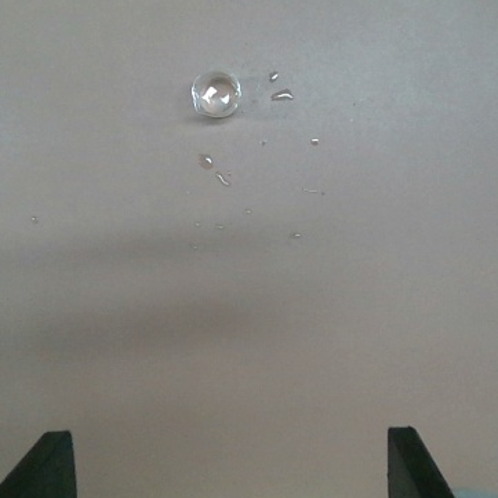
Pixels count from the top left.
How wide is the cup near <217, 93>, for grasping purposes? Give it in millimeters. 57 mm
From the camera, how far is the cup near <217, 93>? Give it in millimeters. 609 mm
